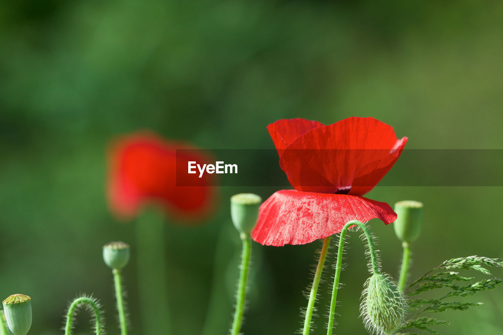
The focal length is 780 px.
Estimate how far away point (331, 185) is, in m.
0.304
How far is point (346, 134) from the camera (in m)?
0.300
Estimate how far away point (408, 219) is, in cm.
34.4
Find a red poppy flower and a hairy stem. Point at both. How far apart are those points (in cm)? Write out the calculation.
Red poppy flower: at (327, 177), depth ~ 30.1 cm
Hairy stem: at (404, 266), depth ~ 32.1 cm
Offset across the image ~ 5.0 cm
Depth offset = 32.1 - 30.1 = 2.0 cm
Total distance = sqrt(offset across the image**2 + depth offset**2) = sqrt(5.0**2 + 2.0**2) = 5.4 cm
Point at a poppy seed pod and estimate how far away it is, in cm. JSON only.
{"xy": [408, 220], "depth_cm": 34.4}
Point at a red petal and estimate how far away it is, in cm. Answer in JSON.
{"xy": [312, 216], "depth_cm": 27.3}
